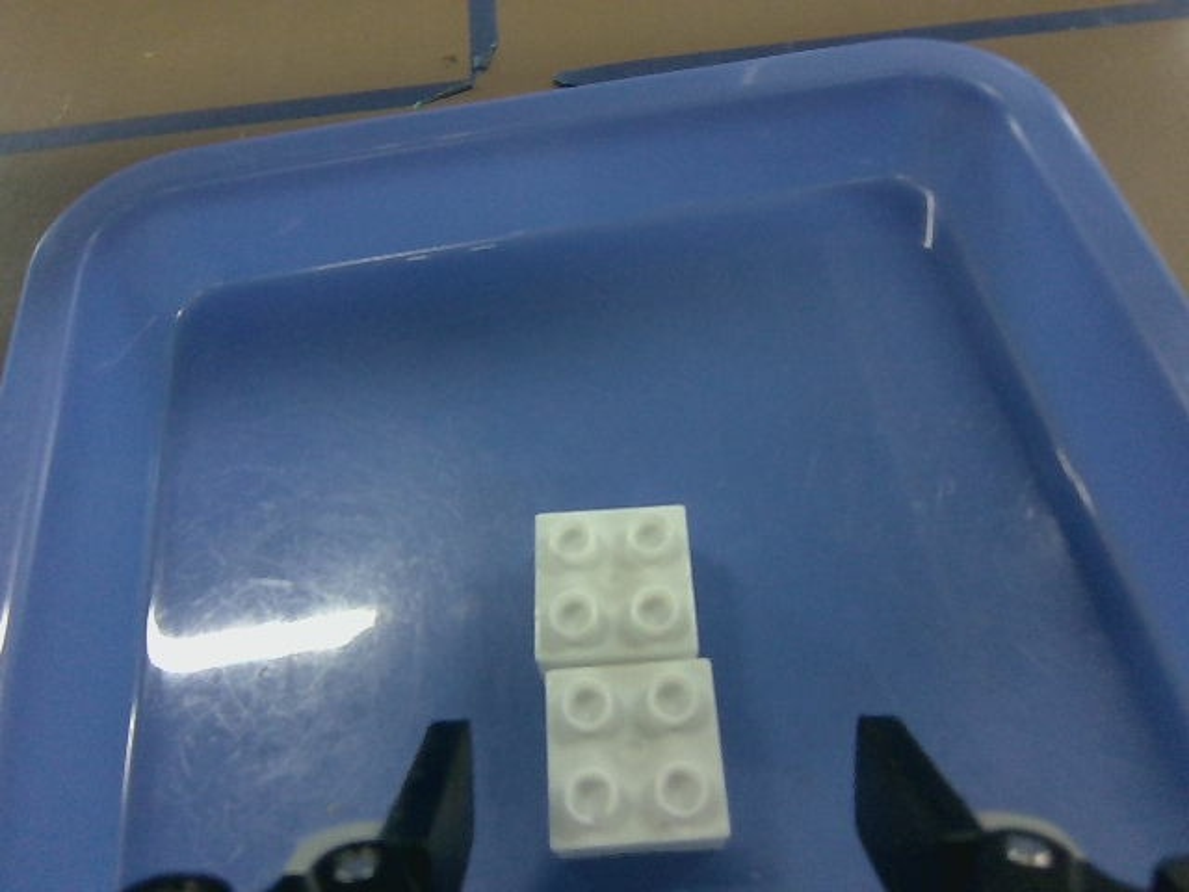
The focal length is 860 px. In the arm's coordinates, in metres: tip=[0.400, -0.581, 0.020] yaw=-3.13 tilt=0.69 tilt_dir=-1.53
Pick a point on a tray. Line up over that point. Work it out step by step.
Tray: at (560, 151)
Going straight down, the gripper lands at: (661, 757)
Offset right in the picture ≈ -0.020 m
Offset up in the picture ≈ 0.157 m
Picture right, in the arm's axes = (cos(yaw), sin(yaw)) = (cos(-3.13), sin(-3.13)) = (-1.000, -0.012)
Picture up, in the arm's axes = (-sin(yaw), cos(yaw)) = (0.012, -1.000)
Move = offset right × picture right + offset up × picture up = -0.020 × (-1.000, -0.012) + 0.157 × (0.012, -1.000) = (0.022, -0.157) m
Target = tip + move = (0.400, -0.581) + (0.022, -0.157) = (0.422, -0.738) m
Length of the move = √(0.022² + (-0.157)²) = 0.159 m
Lined up before moving (within 0.02 m)? 0.159 ≥ 0.02, so no
